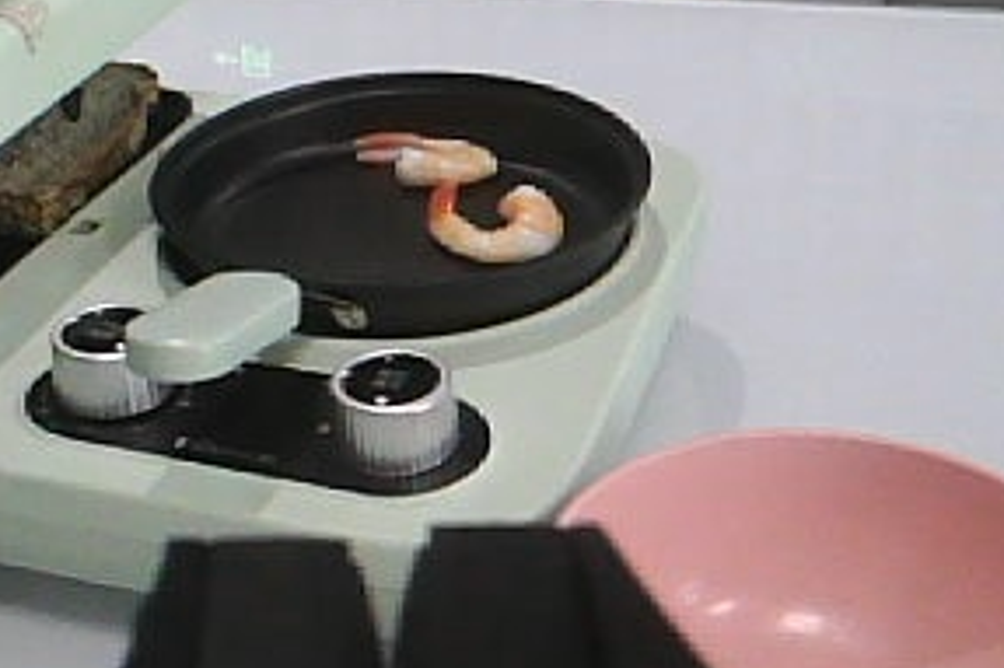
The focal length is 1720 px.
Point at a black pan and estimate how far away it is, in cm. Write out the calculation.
Position in the image: (260, 194)
Edges: (152, 204), (638, 204)
Apparent size = 638 - 152 = 486 px
True size ≈ 15.6 cm
Depth = focal length · true size / apparent size = 1720 · 15.6 / 486 = 55.2 cm
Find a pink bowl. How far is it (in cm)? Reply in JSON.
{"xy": [904, 613], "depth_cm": 43.8}
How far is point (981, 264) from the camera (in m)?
0.648
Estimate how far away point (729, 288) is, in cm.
64.2
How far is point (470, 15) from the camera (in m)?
0.924
